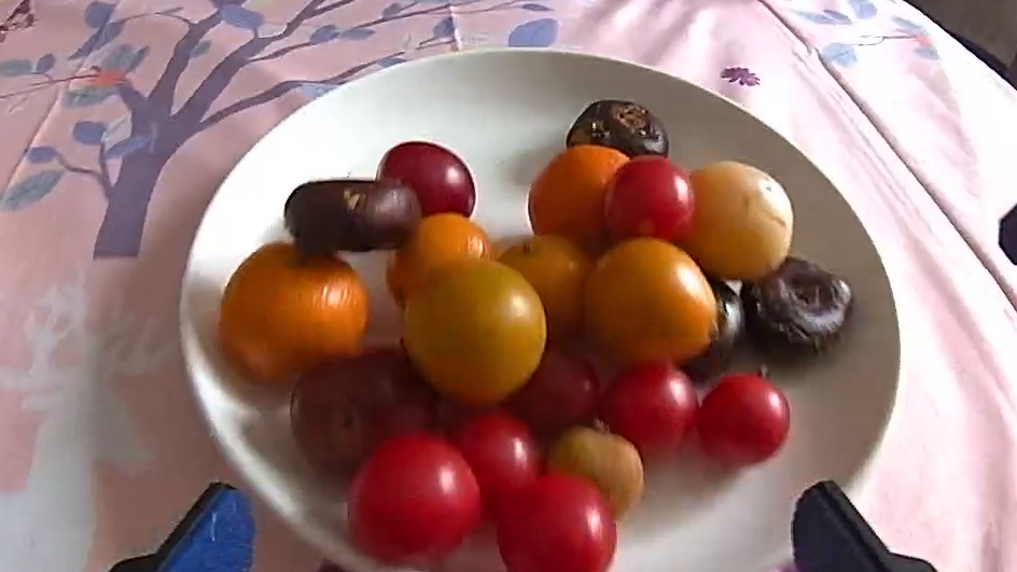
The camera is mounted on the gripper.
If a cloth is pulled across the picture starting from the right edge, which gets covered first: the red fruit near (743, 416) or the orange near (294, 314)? the red fruit
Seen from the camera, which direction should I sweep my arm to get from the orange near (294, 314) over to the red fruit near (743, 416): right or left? right
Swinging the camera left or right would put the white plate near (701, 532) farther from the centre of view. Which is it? left
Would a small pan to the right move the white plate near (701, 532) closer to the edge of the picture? no
